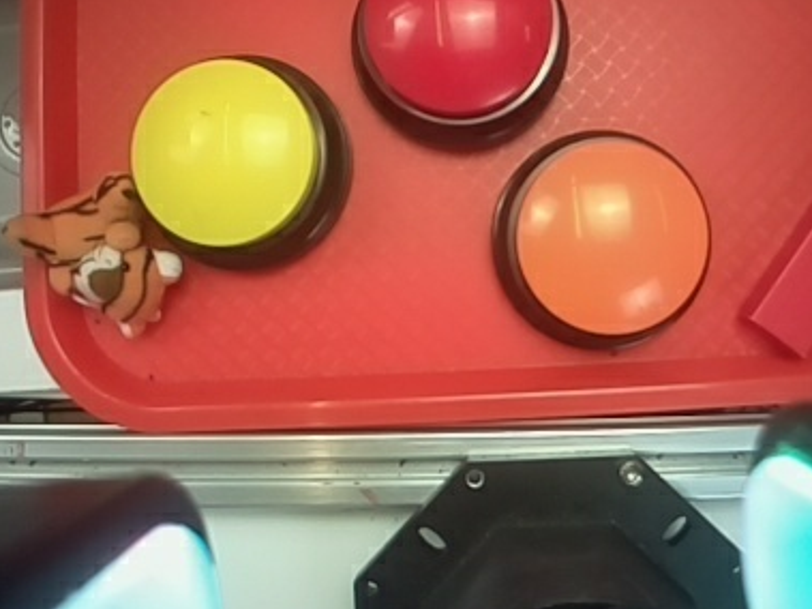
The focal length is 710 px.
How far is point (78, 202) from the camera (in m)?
0.288
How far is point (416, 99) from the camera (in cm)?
28.0
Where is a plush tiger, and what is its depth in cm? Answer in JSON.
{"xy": [86, 239], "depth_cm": 28.6}
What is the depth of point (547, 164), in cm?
27.6
